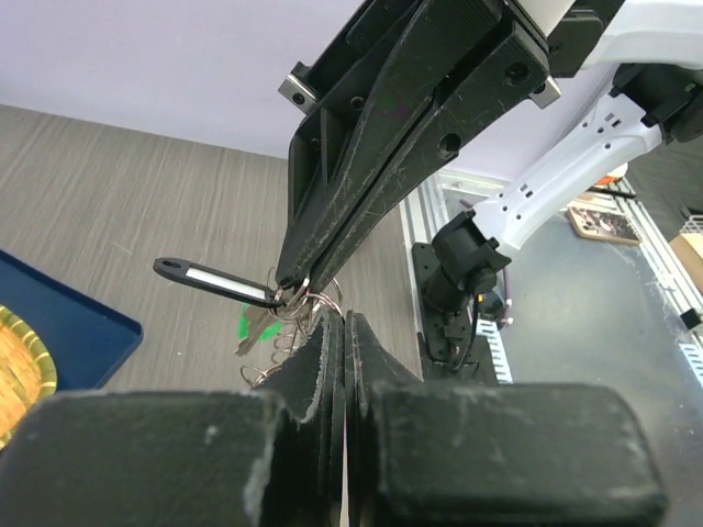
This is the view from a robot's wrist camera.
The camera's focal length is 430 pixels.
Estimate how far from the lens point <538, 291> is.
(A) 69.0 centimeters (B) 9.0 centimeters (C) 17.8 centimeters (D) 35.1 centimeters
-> A
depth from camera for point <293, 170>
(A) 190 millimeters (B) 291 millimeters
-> A
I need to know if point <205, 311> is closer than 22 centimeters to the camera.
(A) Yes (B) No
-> B
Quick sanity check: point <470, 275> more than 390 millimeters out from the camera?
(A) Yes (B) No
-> A
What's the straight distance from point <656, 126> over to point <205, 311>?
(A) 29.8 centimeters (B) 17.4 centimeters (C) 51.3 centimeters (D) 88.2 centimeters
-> C
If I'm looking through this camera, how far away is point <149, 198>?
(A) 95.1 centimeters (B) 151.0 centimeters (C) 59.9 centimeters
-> C
